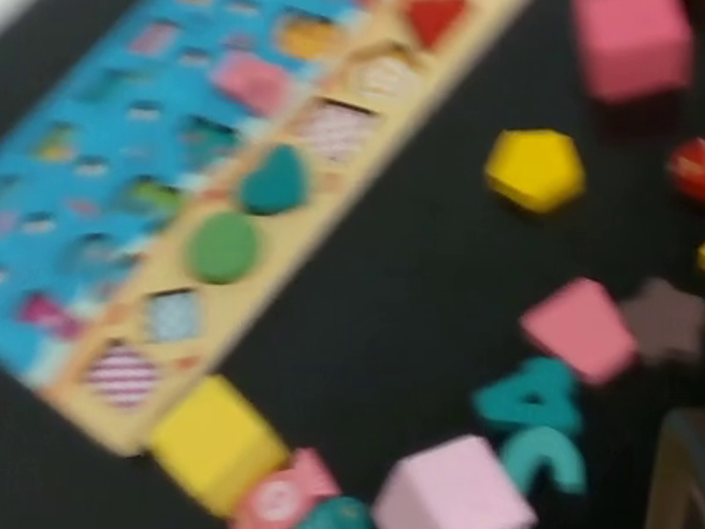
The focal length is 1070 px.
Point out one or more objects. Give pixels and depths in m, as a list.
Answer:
- star (670,320): 0.429 m

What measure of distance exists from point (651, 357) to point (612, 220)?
6.7cm

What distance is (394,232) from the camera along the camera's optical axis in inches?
19.12

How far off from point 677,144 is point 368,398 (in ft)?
0.580

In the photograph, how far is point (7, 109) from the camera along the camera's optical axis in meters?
0.593

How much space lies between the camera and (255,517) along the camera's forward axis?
427mm

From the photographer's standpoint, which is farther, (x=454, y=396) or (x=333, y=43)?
(x=333, y=43)

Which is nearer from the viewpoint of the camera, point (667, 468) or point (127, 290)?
point (667, 468)

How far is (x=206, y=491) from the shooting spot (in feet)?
1.363

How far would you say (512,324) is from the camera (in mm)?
448

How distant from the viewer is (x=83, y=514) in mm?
455

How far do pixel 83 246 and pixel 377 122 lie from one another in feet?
0.513

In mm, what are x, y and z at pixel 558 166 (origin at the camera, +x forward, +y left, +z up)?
(469, -90, 43)

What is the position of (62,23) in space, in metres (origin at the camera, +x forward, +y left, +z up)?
(0.620, 0.170, 0.142)

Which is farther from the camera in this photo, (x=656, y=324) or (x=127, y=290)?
(x=127, y=290)

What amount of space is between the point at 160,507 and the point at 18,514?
65mm

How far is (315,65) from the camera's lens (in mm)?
536

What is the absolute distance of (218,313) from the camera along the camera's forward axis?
0.484 metres
